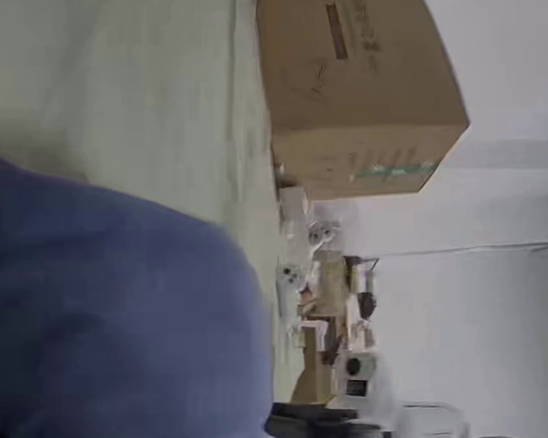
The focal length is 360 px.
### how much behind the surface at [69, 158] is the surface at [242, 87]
393 millimetres

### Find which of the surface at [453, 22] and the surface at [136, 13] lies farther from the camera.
the surface at [453, 22]

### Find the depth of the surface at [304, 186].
1171 millimetres

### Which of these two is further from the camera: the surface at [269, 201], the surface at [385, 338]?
the surface at [385, 338]

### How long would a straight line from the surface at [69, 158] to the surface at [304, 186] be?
1079 millimetres

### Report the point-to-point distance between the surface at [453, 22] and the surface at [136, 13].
1444 millimetres

